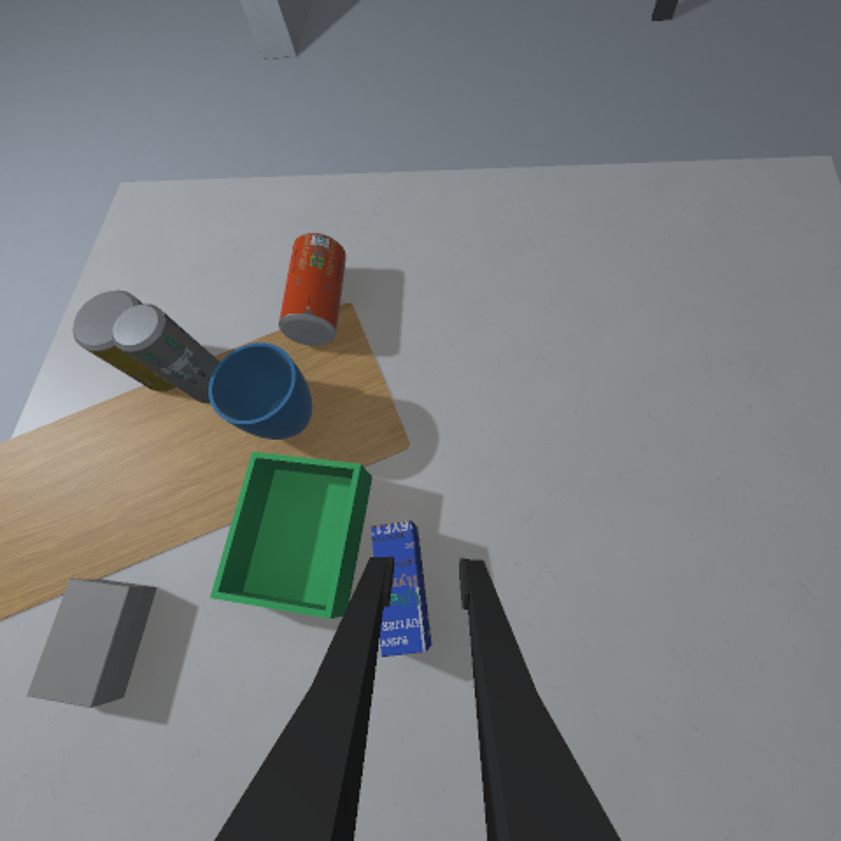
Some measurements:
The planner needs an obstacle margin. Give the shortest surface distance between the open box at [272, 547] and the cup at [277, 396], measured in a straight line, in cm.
~1.7 cm

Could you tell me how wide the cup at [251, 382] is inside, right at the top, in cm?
~8.1 cm

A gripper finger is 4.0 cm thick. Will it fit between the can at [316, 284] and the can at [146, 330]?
Yes

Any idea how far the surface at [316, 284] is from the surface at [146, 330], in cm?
~17.9 cm

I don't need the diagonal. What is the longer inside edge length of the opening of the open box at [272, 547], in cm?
~12.8 cm

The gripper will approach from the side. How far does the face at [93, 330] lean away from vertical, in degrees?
~90 degrees

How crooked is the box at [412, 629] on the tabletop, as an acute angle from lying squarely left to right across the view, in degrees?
~83 degrees

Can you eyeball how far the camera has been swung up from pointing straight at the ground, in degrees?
~22 degrees

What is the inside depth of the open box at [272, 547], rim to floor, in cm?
~4.7 cm

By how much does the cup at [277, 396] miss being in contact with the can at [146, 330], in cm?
~4.1 cm

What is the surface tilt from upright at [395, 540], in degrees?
~90 degrees

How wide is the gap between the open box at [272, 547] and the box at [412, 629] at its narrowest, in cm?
~2.0 cm

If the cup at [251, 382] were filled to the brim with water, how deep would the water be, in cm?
~9.0 cm

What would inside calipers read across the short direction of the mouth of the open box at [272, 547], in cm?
~10.4 cm

